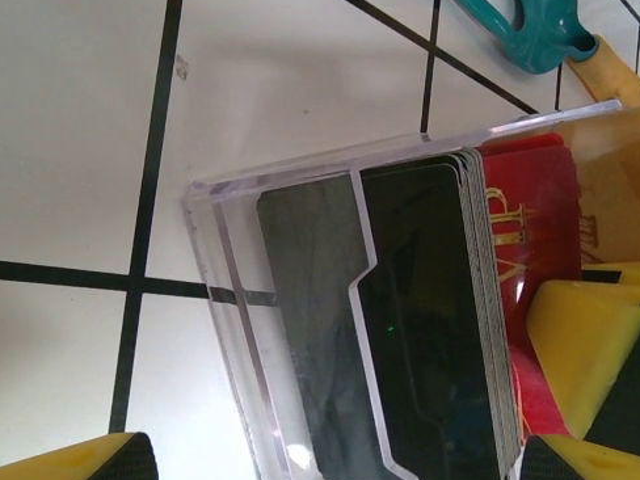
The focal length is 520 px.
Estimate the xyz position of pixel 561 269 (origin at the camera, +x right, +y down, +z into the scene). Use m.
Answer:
(0.066, 0.008, 0.139)

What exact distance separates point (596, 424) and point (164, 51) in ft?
0.440

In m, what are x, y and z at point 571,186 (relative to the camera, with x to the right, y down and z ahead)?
(0.069, -0.014, 0.140)

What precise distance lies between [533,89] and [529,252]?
0.460 feet

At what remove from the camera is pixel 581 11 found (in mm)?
281

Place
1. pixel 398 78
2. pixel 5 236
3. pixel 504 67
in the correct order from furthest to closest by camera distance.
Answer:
pixel 504 67 > pixel 398 78 > pixel 5 236

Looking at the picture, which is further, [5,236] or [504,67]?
[504,67]

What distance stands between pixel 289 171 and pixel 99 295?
6.4cm

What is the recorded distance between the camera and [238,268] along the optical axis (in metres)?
0.145

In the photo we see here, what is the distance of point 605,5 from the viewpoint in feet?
0.986

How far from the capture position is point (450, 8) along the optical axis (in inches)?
8.15

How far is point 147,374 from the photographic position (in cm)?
12.9

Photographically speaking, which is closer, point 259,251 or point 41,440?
point 41,440

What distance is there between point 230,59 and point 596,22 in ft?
0.801

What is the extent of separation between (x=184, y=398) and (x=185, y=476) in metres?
0.021

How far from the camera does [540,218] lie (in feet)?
0.453

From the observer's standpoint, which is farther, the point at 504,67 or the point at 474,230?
the point at 504,67

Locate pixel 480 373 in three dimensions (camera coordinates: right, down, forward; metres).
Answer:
(0.039, 0.032, 0.122)

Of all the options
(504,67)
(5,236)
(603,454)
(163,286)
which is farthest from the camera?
(504,67)

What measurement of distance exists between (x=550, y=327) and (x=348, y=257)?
5.4cm

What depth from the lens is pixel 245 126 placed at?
14.8 centimetres

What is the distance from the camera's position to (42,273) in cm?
11.4

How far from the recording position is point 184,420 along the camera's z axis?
0.441 feet
